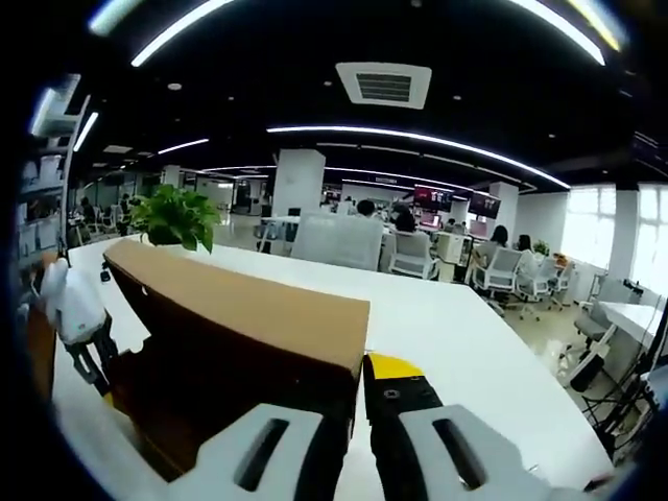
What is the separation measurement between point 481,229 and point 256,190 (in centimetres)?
481.8

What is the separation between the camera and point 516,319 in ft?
7.539

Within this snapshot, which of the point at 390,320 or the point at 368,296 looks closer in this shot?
the point at 390,320

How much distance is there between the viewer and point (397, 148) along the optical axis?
4441mm

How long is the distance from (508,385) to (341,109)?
3642 millimetres

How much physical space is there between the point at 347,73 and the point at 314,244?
1949mm

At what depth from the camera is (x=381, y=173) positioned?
15.560 feet

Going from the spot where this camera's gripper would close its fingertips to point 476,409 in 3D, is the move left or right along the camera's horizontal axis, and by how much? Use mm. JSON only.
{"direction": "right", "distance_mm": 201}

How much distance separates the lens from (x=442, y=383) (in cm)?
33.2

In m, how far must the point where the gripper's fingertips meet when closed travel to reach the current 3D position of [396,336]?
0.405

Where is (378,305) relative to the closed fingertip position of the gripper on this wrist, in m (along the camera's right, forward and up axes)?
(0.074, 0.533, -0.101)

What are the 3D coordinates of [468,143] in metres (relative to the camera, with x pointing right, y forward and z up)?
(2.157, 3.248, 2.040)

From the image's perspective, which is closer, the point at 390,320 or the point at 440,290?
the point at 390,320

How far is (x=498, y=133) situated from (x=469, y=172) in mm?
2326

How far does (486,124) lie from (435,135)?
1.045 meters

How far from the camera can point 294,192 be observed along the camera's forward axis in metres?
5.079

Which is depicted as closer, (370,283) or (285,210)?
(370,283)

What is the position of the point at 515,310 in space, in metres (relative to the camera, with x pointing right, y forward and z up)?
(2.523, 2.604, -0.862)

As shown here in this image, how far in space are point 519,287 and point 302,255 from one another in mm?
2995

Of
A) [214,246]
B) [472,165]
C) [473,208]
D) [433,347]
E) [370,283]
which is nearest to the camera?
[433,347]

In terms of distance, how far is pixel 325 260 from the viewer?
1120mm

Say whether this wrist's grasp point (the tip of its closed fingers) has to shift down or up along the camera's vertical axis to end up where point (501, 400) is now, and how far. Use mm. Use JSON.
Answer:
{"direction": "down", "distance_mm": 215}

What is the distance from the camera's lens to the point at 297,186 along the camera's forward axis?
5056 mm

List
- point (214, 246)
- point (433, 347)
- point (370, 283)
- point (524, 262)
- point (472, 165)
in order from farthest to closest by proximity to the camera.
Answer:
point (472, 165)
point (524, 262)
point (214, 246)
point (370, 283)
point (433, 347)

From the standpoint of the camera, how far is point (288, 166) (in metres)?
4.959

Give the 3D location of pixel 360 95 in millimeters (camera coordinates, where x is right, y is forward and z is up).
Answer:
(122, 2198, 1965)

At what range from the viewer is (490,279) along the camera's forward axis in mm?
2319
